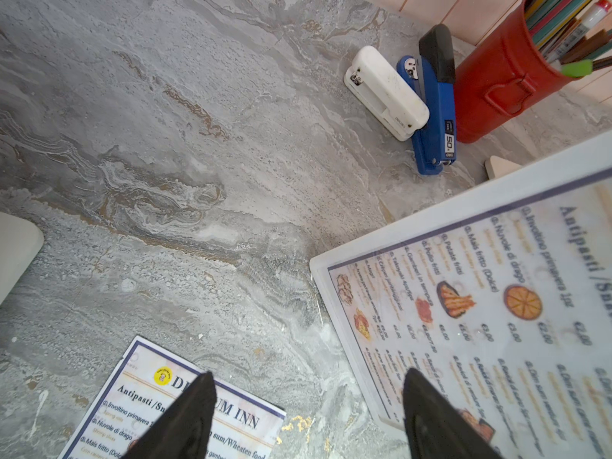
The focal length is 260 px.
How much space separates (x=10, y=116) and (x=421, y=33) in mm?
461

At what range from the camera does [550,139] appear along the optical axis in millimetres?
406

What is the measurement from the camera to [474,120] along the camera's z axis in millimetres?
311

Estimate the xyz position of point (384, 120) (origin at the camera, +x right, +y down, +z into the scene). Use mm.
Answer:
(94, -121, 307)

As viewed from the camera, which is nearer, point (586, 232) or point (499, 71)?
point (586, 232)

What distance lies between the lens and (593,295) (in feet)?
0.344

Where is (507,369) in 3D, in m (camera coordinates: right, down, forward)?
(0.110, 0.071, 0.138)

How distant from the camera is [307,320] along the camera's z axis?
9.62 inches

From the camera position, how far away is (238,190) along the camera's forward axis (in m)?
0.250

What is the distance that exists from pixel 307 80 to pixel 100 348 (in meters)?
0.308

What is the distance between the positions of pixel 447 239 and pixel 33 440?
0.299 metres

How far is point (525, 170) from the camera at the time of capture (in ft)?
0.360

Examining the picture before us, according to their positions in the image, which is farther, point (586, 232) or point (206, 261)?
point (206, 261)

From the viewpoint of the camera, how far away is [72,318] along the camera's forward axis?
19.6 centimetres

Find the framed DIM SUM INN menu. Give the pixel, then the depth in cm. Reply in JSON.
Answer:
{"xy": [505, 318], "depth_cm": 13.3}

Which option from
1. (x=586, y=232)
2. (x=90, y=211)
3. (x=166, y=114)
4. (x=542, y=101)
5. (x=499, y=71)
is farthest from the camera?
(x=542, y=101)

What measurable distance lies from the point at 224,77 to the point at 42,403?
294 millimetres

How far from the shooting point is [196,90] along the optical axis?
10.14 inches
